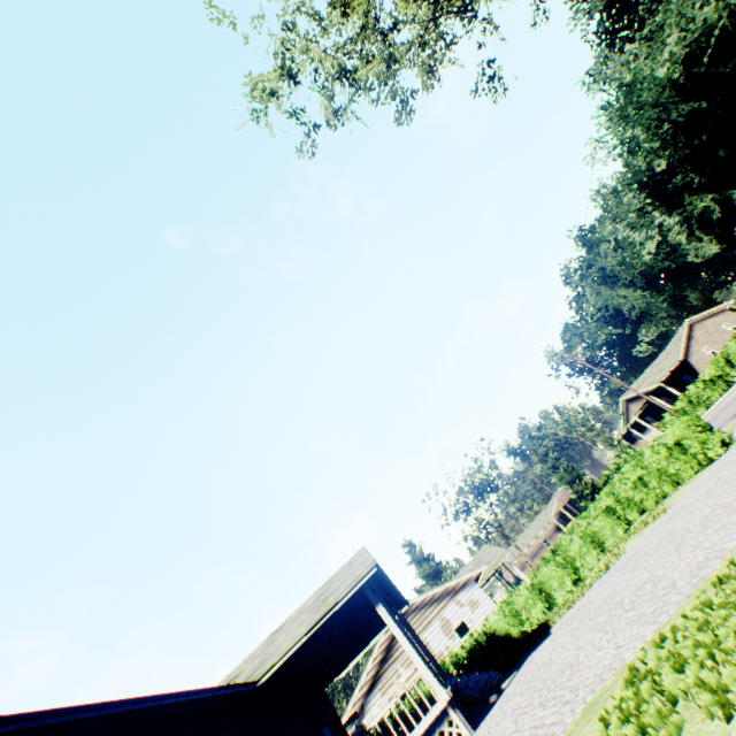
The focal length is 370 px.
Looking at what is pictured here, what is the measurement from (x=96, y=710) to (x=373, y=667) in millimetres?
22354

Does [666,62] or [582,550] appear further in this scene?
[666,62]

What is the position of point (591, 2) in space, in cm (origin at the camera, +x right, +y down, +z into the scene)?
(2900, -4735, 4772)

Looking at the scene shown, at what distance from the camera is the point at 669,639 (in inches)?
147

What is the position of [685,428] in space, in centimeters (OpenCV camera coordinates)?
(1392, 264, 1611)

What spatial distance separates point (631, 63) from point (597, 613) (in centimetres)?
6614

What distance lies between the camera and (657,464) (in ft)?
60.5

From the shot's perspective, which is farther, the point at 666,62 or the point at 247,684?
the point at 666,62

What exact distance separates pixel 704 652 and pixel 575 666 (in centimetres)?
553

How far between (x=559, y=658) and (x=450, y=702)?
3158mm

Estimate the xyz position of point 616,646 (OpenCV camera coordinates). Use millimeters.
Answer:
(4123, 4618, 6094)

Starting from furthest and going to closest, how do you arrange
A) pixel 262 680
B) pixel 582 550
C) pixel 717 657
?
pixel 582 550, pixel 262 680, pixel 717 657

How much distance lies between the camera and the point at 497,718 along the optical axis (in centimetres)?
846

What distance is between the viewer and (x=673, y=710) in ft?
8.73

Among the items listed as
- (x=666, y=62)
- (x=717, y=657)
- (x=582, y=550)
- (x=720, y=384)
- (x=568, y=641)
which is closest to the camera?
(x=717, y=657)

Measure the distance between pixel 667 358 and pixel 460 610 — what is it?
1617 inches

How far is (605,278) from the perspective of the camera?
78562mm

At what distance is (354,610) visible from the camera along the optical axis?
12805mm

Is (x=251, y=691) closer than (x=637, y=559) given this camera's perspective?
Yes

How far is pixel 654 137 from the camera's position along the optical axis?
46.4 m

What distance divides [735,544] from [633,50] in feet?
218

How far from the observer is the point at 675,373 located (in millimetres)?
44156

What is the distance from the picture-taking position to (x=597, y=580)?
567 inches
